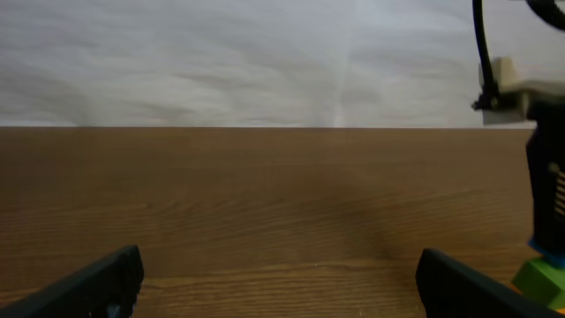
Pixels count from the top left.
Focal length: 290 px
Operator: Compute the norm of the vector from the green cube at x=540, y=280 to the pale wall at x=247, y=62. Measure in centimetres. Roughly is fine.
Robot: Roughly 54 centimeters in a straight line.
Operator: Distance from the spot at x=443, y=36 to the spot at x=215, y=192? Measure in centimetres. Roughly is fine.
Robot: My estimate is 58 centimeters.
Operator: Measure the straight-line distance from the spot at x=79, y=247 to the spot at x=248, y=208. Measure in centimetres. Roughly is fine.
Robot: It comes to 20 centimeters.
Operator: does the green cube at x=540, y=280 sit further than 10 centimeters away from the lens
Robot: Yes
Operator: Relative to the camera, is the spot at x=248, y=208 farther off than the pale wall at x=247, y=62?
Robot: No
